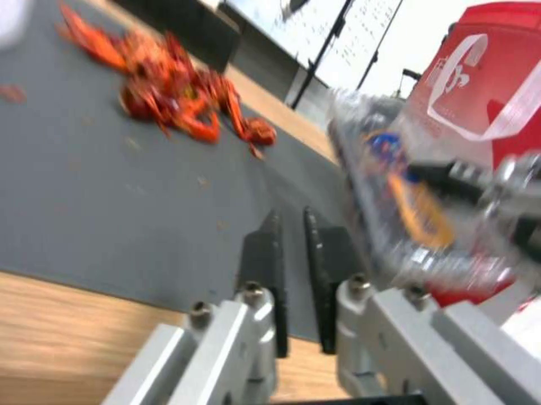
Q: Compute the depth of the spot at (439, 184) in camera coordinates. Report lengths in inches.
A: Approx. 9.1 inches
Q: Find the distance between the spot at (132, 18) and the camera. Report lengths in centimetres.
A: Approx. 46.0 centimetres
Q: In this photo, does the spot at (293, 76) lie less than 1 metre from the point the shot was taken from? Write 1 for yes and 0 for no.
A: 0
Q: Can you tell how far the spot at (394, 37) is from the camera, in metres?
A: Approx. 2.727 metres
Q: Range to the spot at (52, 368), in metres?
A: Approx. 0.100 metres
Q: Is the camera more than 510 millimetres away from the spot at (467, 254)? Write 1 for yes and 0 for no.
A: 0
